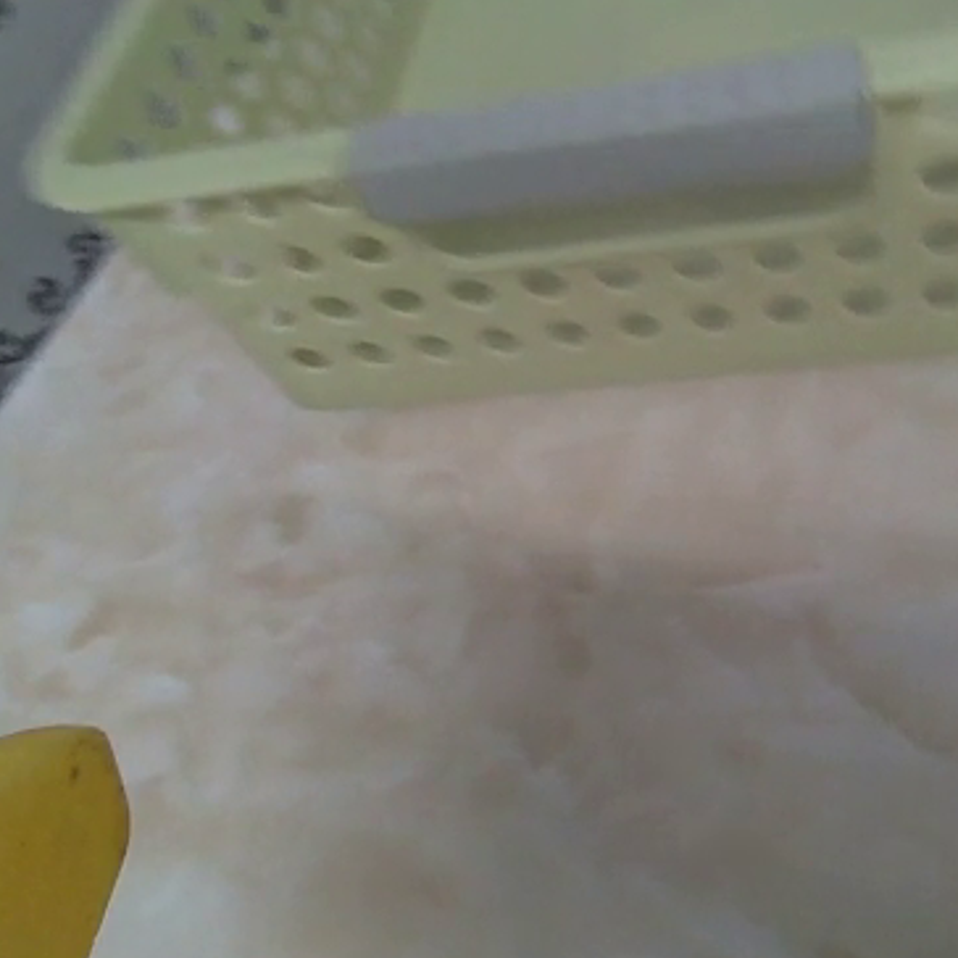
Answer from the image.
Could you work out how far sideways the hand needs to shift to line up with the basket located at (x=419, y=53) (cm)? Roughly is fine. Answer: 7cm to the left to line up with the basket located at (x=419, y=53).
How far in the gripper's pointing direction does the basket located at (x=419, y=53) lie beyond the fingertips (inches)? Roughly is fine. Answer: Around 11in forward.
